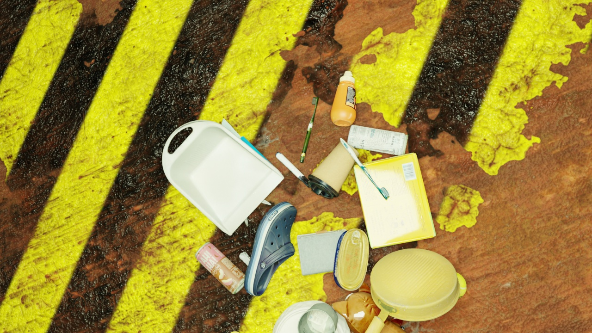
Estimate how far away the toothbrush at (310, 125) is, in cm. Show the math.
Edge pixels: (315, 96), (302, 162)
Actual size parallel to the image plane ≈ 18.2 cm
Size in pixels = √((315 - 302)² + (162 - 96)²) = 67 px
Focal length ≈ 420 px
Depth = focal length · actual size / size in pixels = 420 · 18.2 / 67 = 114.1 cm
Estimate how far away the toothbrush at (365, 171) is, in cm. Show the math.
Edge pixels: (340, 138), (388, 198)
Actual size parallel to the image plane ≈ 18.7 cm
Size in pixels = √((388 - 340)² + (198 - 138)²) = 77 px
Depth = focal length · actual size / size in pixels = 420 · 18.7 / 77 = 102.0 cm
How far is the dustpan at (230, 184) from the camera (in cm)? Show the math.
Edge pixels: (173, 132), (257, 207)
Actual size parallel to the image plane ≈ 29.1 cm
Size in pixels = √((257 - 173)² + (207 - 132)²) = 113 px
Depth = focal length · actual size / size in pixels = 420 · 29.1 / 113 = 108.2 cm
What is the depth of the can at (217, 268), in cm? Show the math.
Edge pixels: (200, 247), (242, 288)
Actual size parallel to the image plane ≈ 15.4 cm
Size in pixels = √((242 - 200)² + (288 - 247)²) = 59 px
Depth = focal length · actual size / size in pixels = 420 · 15.4 / 59 = 109.6 cm
